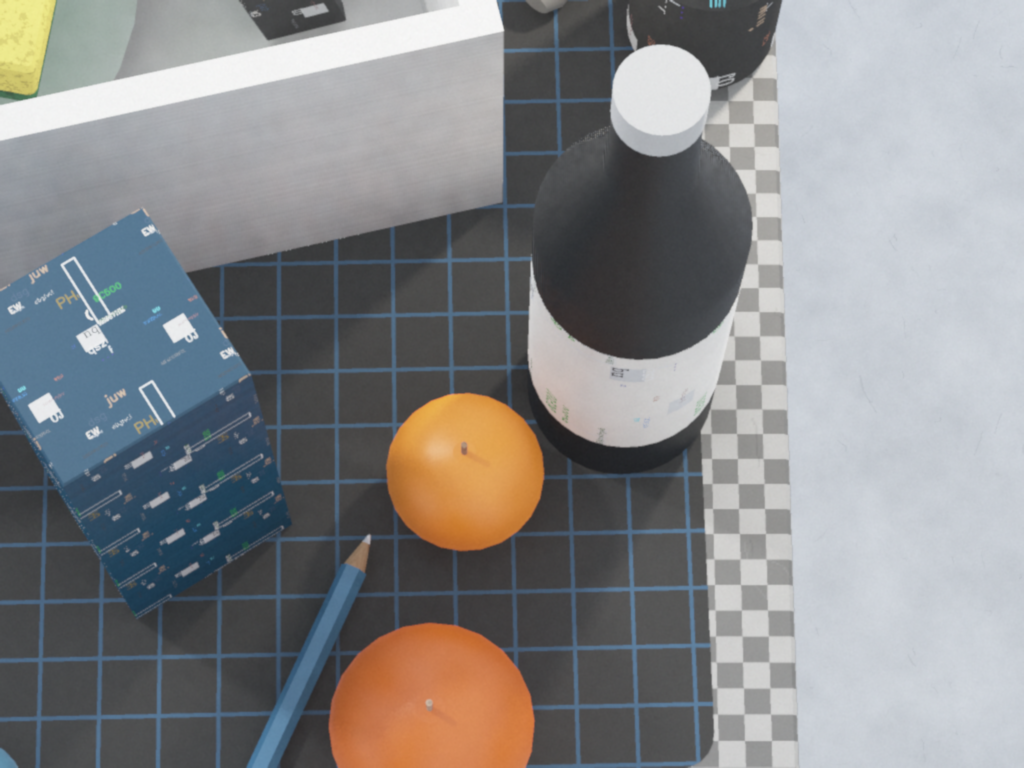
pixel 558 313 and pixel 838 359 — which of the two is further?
pixel 838 359

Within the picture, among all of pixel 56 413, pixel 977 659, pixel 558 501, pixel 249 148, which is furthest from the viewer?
pixel 977 659

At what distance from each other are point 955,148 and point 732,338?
0.878 m

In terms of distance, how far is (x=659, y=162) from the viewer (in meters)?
0.877

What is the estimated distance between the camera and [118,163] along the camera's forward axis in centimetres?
103.8

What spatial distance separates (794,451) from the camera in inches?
75.61

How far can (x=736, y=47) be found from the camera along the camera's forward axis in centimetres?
114.2

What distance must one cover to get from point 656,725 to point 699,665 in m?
0.030

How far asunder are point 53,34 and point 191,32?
5.8 cm

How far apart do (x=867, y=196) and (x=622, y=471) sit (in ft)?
2.911

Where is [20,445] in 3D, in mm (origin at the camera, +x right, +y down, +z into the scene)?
(-199, 25, 1137)

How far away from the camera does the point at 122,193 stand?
1.065 metres

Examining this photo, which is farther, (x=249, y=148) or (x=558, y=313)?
(x=249, y=148)

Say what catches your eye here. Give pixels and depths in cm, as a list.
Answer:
- bottle (636,273): 93.7 cm

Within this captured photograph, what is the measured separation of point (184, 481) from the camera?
3.267ft

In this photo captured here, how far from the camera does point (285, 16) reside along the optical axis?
1.163 metres

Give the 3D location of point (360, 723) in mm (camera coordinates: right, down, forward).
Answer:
(-56, 126, 1039)

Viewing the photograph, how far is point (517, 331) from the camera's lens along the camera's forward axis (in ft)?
3.781
